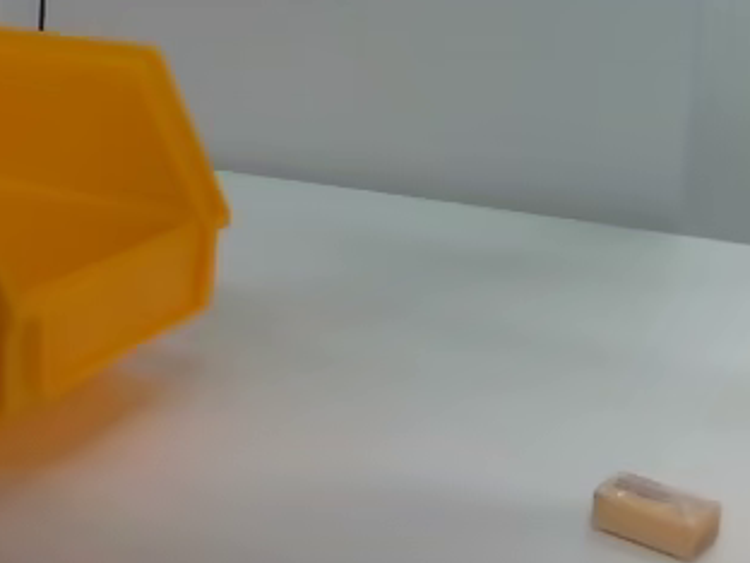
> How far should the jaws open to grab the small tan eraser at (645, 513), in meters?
0.018 m
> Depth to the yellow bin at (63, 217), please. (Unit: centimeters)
55.8 cm
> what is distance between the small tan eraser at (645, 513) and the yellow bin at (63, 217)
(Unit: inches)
9.4 in
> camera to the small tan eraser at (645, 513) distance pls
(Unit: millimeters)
432 mm
